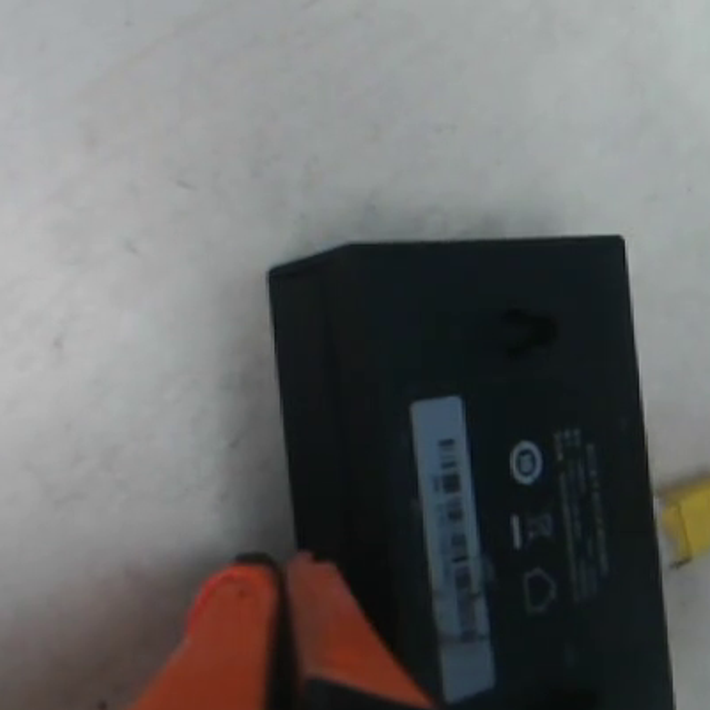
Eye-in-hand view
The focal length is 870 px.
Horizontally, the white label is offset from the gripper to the right.
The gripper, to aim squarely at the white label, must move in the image up.
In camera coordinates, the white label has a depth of 11.9 centimetres.
